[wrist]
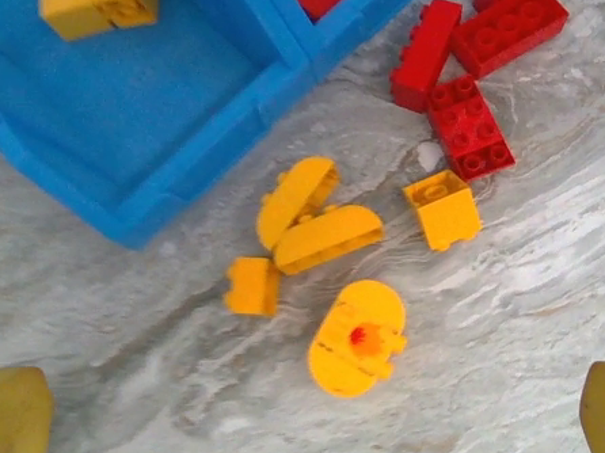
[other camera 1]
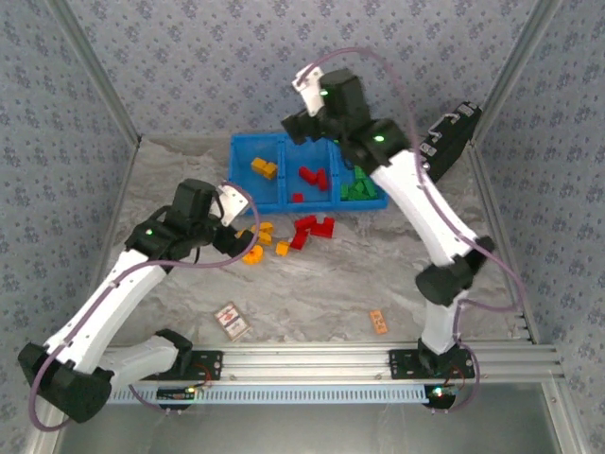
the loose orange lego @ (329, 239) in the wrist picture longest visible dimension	0.06 m
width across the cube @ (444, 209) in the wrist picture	0.03 m
